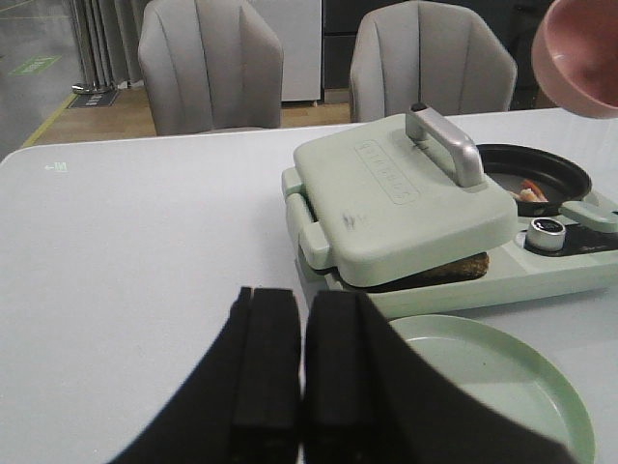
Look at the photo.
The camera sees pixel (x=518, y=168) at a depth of 63.1 cm.
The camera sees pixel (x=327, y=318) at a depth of 9.8 cm.
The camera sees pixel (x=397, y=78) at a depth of 139.7 cm.
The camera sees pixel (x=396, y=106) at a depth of 142.2 cm.
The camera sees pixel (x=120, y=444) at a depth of 35.6 cm.
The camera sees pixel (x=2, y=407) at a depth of 38.4 cm.
